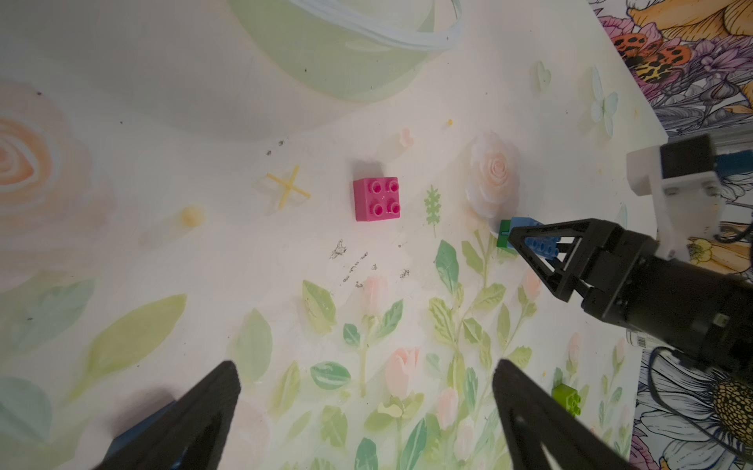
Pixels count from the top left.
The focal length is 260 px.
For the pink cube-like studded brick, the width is 36 millimetres.
